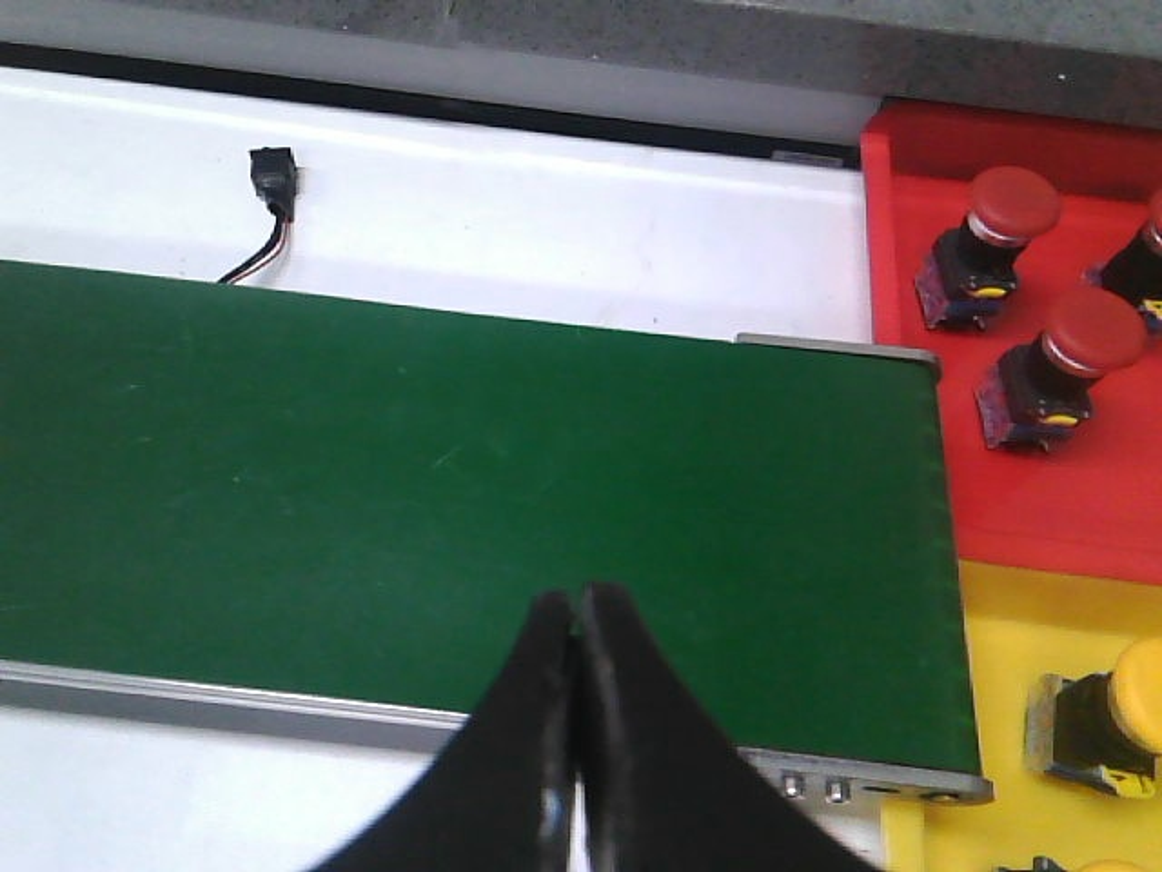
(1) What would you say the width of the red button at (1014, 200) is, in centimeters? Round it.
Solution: Around 3 centimeters, I'd say.
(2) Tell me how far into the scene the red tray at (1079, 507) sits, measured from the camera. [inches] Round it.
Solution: The camera is 15 inches from the red tray at (1079, 507).
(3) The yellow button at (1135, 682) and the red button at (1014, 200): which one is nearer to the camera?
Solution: Looks like the yellow button.
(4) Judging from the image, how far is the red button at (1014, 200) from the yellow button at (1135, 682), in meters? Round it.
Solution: About 0.19 meters, straight-line.
